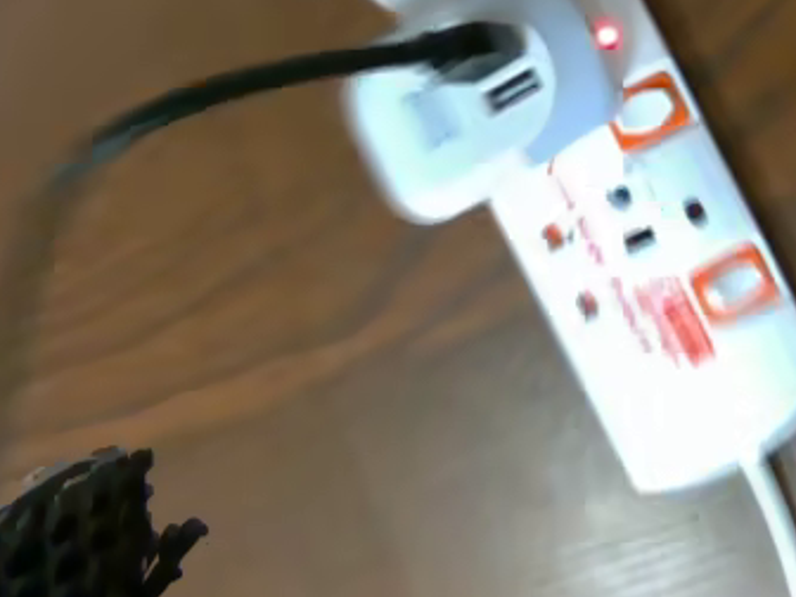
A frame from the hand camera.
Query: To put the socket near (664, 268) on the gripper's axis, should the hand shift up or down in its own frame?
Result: Move down.
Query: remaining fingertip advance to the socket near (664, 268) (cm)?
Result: Close to 11.9 centimetres.
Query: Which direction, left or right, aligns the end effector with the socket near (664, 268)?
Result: That's right.
